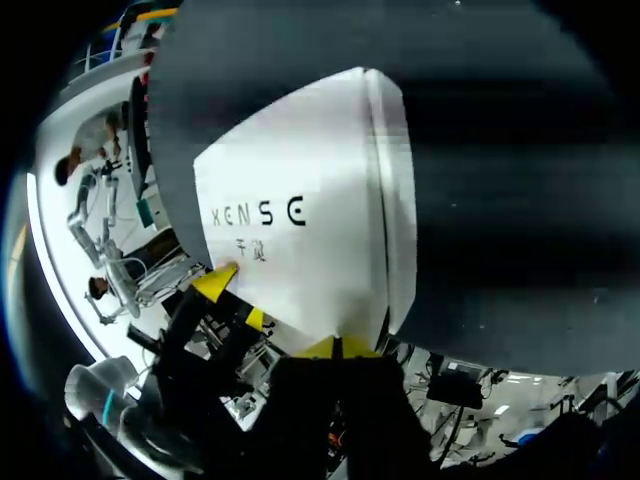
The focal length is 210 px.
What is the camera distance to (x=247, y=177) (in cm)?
11.2

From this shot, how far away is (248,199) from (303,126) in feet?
0.192

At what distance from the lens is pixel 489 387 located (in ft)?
3.265

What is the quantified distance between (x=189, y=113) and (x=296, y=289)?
12.28 inches

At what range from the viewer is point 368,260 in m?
0.088

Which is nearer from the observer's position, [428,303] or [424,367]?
[428,303]

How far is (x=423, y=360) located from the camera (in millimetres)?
950

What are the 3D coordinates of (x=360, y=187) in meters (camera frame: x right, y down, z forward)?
(0.010, -0.027, 0.079)

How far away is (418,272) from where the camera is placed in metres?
0.140

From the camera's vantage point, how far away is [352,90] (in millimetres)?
66

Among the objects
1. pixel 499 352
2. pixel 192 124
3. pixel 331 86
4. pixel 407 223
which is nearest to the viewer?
pixel 331 86

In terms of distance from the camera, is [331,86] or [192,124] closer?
[331,86]

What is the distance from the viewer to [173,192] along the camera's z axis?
372 millimetres

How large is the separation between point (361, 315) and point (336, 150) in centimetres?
7.6

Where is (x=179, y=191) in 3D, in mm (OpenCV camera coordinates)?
(-328, -137, 339)

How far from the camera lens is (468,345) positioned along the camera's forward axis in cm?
14.2

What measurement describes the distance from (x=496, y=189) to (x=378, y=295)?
87 mm

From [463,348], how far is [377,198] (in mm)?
157

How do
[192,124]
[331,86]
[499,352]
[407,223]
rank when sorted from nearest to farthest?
[331,86], [407,223], [499,352], [192,124]

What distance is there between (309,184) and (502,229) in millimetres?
109

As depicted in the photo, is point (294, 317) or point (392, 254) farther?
point (294, 317)

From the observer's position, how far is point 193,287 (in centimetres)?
13.4

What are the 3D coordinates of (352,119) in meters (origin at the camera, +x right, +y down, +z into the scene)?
(0.007, -0.055, 0.071)
